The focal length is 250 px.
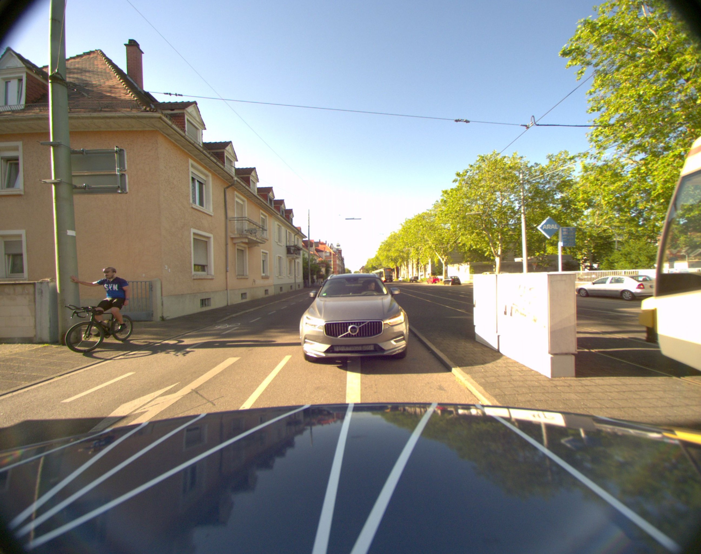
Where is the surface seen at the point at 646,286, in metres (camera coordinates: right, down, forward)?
(4.04, 0.08, 3.38)

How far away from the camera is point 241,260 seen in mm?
16292

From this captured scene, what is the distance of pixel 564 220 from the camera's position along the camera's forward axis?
78.5 feet

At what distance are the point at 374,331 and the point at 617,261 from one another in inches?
1303

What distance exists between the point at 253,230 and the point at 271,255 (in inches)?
256

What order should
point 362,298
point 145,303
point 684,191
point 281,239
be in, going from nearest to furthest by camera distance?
point 684,191, point 362,298, point 145,303, point 281,239

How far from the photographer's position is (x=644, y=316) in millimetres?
3207

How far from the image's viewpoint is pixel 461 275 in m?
47.4

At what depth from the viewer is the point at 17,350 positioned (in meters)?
5.76

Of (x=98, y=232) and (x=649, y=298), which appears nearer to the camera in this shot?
(x=649, y=298)

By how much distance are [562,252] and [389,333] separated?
28.0m

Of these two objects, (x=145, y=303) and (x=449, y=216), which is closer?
(x=145, y=303)

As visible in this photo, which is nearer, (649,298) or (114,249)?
(649,298)

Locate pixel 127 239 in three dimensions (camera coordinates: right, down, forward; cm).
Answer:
(-840, -149, 921)

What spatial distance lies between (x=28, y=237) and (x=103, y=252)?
9.28 ft

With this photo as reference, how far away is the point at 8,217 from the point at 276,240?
15.0 meters

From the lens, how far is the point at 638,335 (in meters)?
3.33

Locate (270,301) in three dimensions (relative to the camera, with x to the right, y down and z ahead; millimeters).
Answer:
(-5844, 1537, 17706)

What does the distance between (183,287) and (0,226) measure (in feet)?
21.6

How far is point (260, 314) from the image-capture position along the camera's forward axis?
12192mm

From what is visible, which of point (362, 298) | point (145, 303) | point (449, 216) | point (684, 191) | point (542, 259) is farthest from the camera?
point (542, 259)

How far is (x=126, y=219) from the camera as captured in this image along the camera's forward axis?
9.19m

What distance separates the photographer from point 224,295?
44.7ft
